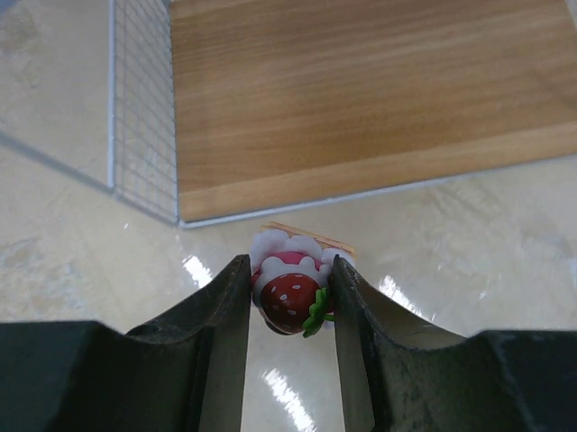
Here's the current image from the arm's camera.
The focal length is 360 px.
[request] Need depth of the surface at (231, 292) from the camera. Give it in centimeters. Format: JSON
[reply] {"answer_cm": 10.2}
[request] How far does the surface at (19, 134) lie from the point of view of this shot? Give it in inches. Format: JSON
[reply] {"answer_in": 11.9}
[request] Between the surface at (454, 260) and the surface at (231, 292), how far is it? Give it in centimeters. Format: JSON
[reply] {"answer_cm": 17.6}
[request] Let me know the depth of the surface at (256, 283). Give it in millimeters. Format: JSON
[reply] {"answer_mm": 136}
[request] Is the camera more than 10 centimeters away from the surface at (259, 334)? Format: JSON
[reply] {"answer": true}
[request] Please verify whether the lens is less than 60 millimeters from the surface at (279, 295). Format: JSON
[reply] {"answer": false}
